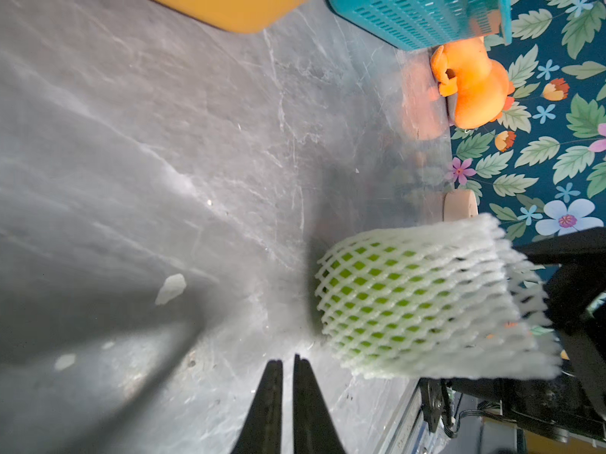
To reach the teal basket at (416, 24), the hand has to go right.
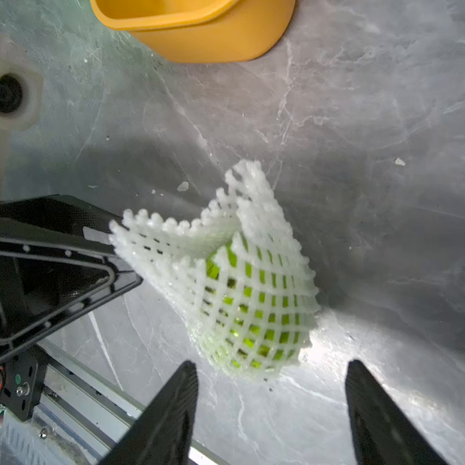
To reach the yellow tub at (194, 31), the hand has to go left.
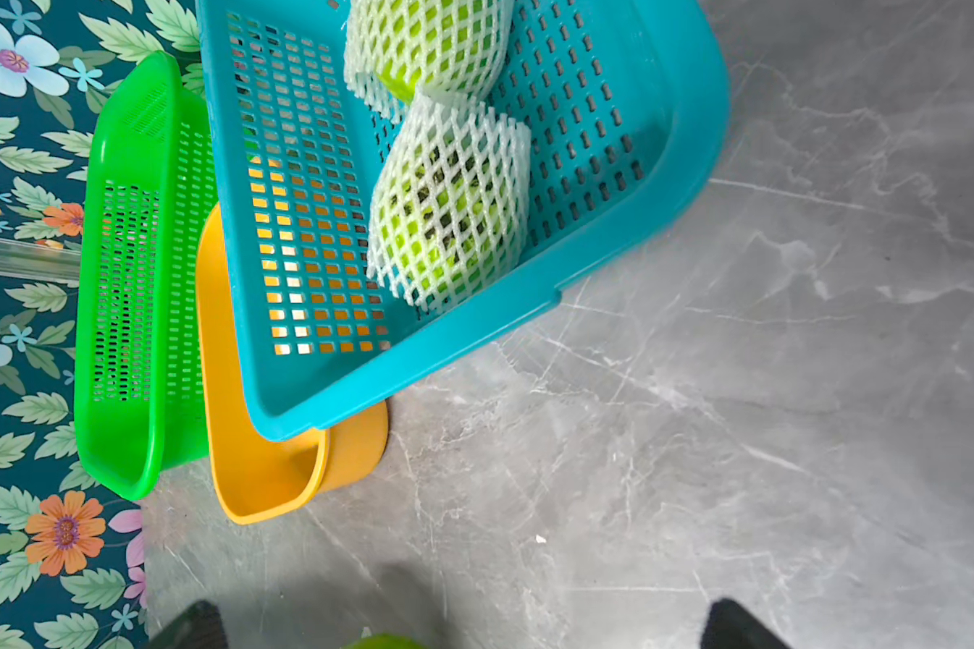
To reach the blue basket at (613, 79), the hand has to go right.
